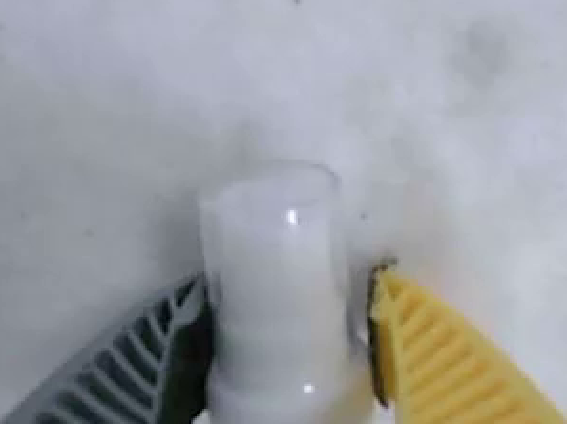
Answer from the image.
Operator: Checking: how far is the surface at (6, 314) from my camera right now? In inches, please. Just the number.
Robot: 5.2
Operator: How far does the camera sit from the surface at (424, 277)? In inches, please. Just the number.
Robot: 4.9
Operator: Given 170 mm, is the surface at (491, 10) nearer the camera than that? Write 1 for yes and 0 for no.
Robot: 1
